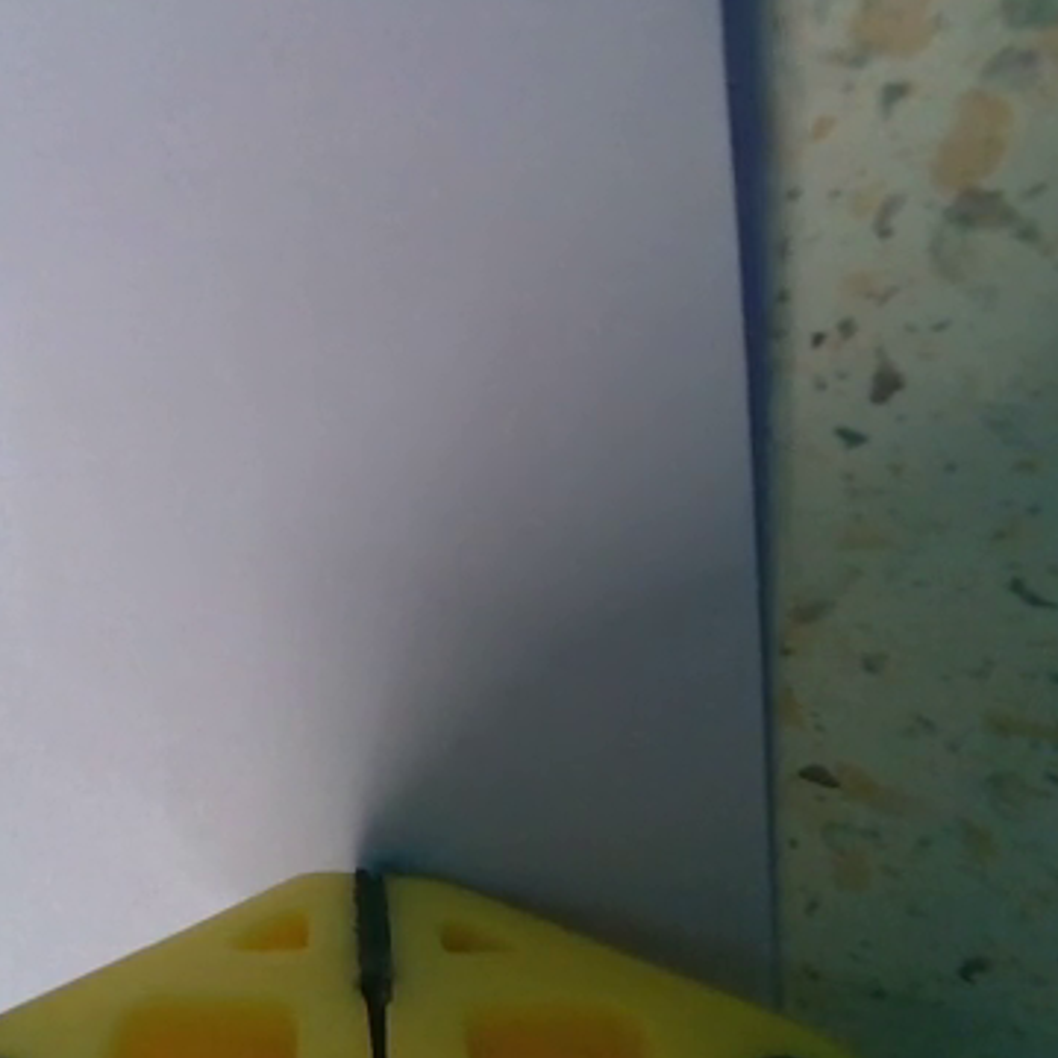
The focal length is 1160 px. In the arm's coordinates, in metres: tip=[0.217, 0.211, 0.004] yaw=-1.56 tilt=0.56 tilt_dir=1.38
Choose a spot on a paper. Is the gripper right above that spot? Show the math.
Paper: at (245, 380)
Going straight down, the gripper lands at: (387, 930)
Gap right in the picture ≈ -0.011 m
Gap up in the picture ≈ 0.045 m
Picture right, in the arm's axes = (cos(yaw), sin(yaw)) = (cos(-1.56), sin(-1.56)) = (0.011, -1.000)
Picture up, in the arm's axes = (-sin(yaw), cos(yaw)) = (1.000, 0.011)
Move = gap right × picture right + gap up × picture up = -0.011 × (0.011, -1.000) + 0.045 × (1.000, 0.011) = (0.045, 0.011) m
Goal = tip + move = (0.217, 0.211) + (0.045, 0.011) = (0.262, 0.222) m
Distance to move = √(0.045² + 0.011²) = 0.046 m
Lined up (within 0.02 m)? 0.046 ≥ 0.02, so no
